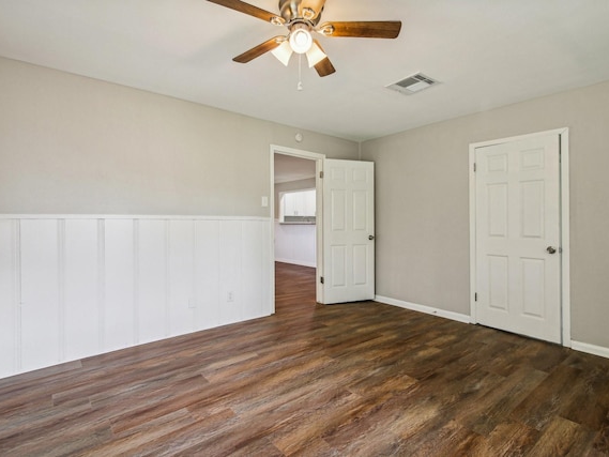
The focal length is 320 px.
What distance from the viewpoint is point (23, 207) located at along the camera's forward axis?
241 centimetres

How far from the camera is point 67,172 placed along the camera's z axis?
260cm

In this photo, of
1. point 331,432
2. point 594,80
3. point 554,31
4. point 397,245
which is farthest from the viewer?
point 397,245

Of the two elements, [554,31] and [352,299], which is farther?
[352,299]

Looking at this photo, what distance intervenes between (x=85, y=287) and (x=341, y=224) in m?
3.07

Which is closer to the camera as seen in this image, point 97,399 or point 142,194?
point 97,399

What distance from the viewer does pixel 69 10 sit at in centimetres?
186

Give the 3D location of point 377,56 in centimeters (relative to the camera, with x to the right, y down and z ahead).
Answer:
(55, -131, 243)

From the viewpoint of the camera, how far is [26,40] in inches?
84.7

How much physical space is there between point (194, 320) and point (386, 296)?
267 centimetres

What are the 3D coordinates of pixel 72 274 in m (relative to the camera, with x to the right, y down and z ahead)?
(-1.94, 0.38, 2.59)

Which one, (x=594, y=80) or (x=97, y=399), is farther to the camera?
(x=594, y=80)

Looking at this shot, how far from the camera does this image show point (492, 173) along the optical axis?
3513mm

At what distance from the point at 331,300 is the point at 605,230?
292cm

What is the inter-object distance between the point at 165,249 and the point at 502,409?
2.96 m

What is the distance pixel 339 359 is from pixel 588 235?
98.3 inches

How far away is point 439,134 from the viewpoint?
397 cm

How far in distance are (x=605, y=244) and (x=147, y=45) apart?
4075mm

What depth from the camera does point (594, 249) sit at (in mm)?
2908

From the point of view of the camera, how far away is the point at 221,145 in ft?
11.6

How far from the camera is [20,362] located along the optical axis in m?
2.36

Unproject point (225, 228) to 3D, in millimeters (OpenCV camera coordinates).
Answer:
(-890, 0, 3526)

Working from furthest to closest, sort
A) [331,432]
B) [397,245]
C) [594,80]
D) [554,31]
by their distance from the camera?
1. [397,245]
2. [594,80]
3. [554,31]
4. [331,432]
